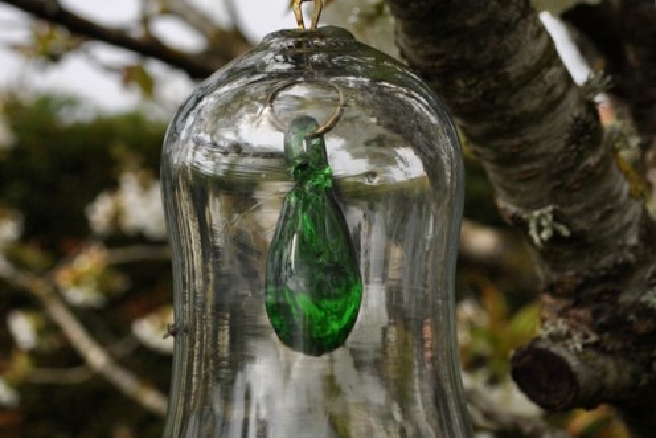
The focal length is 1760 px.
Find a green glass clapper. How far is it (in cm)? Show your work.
Position in the image: (312, 254)
Edges: (307, 117), (315, 355)
Size in the image = sqrt((315 - 307)**2 + (355 - 117)**2) = 238 px
True size ~ 5.7 cm
Depth = focal length * true size / size in the image = 1760 * 5.7 / 238 = 42.2 cm
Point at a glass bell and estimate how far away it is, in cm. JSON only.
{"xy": [314, 318], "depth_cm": 41.9}
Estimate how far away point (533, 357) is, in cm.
51.6
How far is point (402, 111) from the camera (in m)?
0.445
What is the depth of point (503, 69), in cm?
49.2
